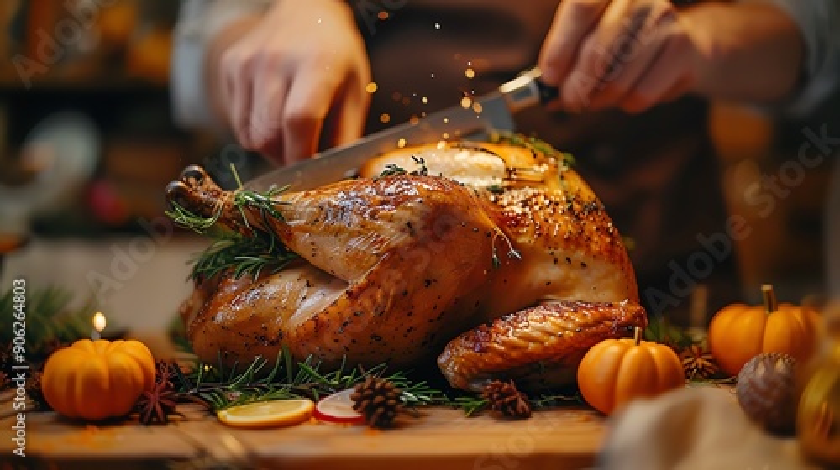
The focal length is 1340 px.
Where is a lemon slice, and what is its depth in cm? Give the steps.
Position in the image: (267, 413)
Edges: (219, 418), (313, 408)
Span in pixels = √((313 - 219)² + (418 - 408)²) = 95 px
Real span ≈ 6.2 cm
Depth = focal length · real span / span in pixels = 1340 · 6.2 / 95 = 87.5 cm
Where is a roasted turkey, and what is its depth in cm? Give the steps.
Position in the image: (422, 267)
Edges: (197, 277), (630, 264)
Span in pixels = √((630 - 197)² + (277 - 264)²) = 433 px
Real span ≈ 30.7 cm
Depth = focal length · real span / span in pixels = 1340 · 30.7 / 433 = 95.0 cm
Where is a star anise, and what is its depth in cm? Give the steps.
Position in the image: (158, 396)
Edges: (150, 423), (170, 363)
Span in pixels = √((170 - 150)² + (423 - 363)²) = 63 px
Real span ≈ 4.2 cm
Depth = focal length · real span / span in pixels = 1340 · 4.2 / 63 = 89.3 cm
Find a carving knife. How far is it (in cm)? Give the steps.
Position in the image: (415, 133)
Edges: (247, 187), (553, 89)
Span in pixels = √((553 - 247)² + (187 - 89)²) = 321 px
Real span ≈ 25.0 cm
Depth = focal length · real span / span in pixels = 1340 · 25.0 / 321 = 104.4 cm
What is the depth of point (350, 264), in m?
0.928
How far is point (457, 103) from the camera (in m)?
1.045
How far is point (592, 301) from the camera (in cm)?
96.4
